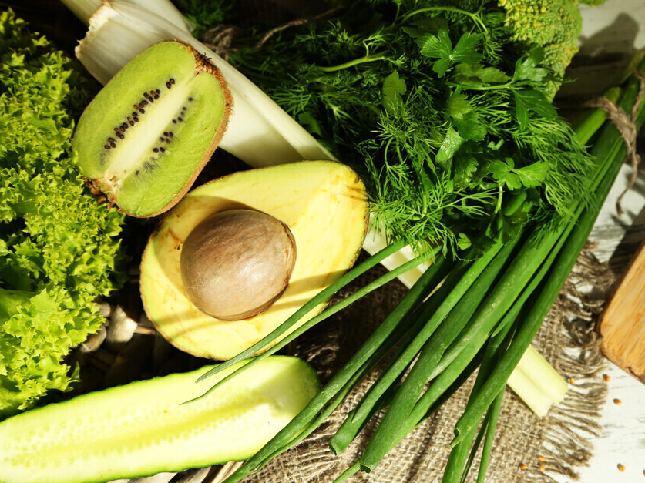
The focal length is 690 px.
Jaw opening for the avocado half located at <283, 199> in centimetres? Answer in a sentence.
A grasp on the avocado half located at <283, 199> requires a jaw opening of about 6.4 centimetres.
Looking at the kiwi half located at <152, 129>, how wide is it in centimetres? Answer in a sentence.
Width-wise, the kiwi half located at <152, 129> comes in at 4.6 centimetres.
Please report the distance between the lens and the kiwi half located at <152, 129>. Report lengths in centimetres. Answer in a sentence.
In this image, the depth of the kiwi half located at <152, 129> is roughly 25.0 centimetres.
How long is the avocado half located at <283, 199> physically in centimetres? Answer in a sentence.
The estimate for the length of the avocado half located at <283, 199> is 9.6 centimetres.
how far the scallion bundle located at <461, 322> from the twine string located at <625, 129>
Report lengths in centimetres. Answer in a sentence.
Measured point to point, the scallion bundle located at <461, 322> and the twine string located at <625, 129> are 12.3 centimetres apart.
